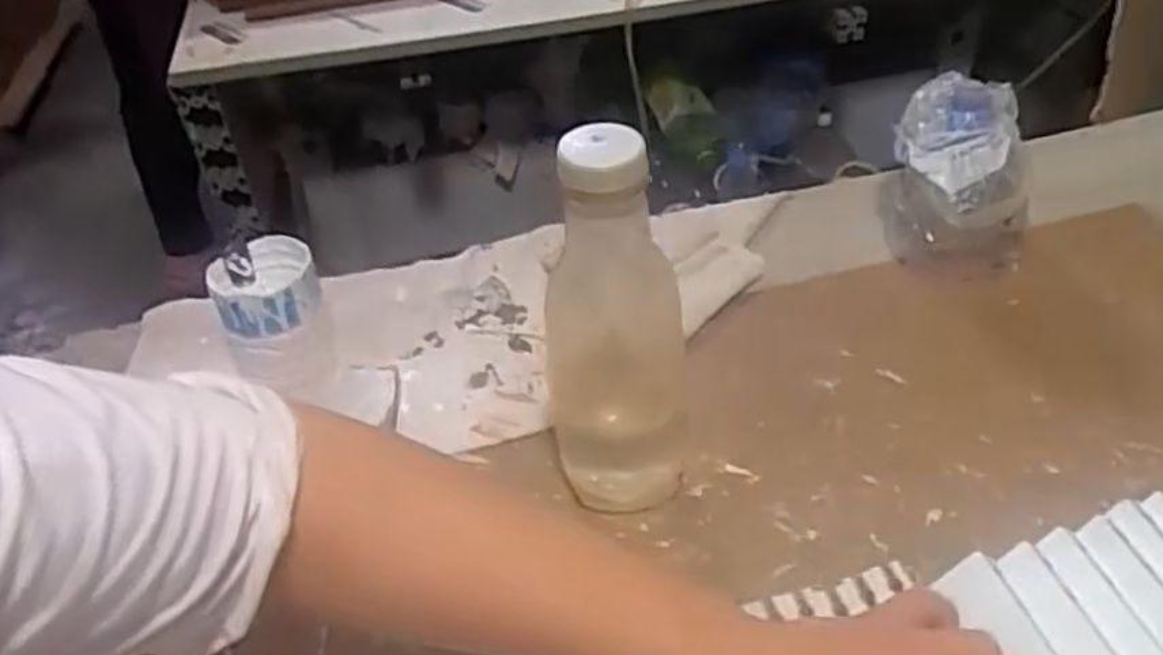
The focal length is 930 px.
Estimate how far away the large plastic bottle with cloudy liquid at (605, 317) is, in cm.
48.7
